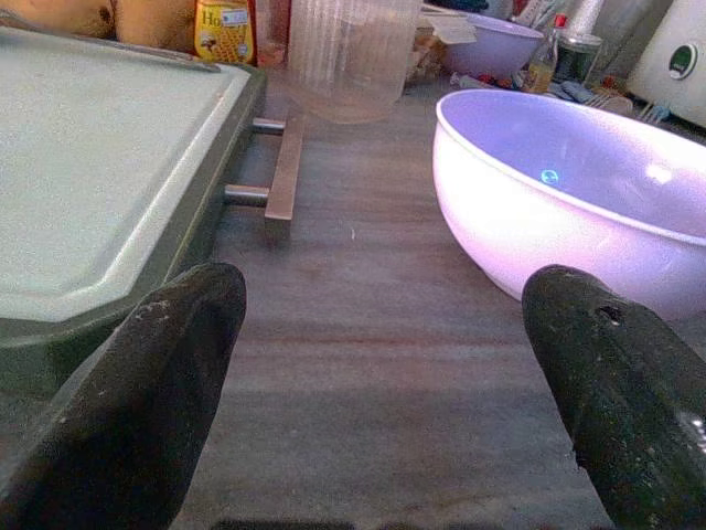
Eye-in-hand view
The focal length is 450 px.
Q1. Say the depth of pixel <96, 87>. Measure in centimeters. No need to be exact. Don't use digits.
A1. twenty-four centimetres

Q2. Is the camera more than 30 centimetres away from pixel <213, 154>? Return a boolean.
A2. false

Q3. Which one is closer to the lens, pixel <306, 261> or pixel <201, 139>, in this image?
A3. pixel <306, 261>

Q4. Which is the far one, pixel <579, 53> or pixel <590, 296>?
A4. pixel <579, 53>

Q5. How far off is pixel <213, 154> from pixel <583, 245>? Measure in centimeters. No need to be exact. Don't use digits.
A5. fifteen centimetres

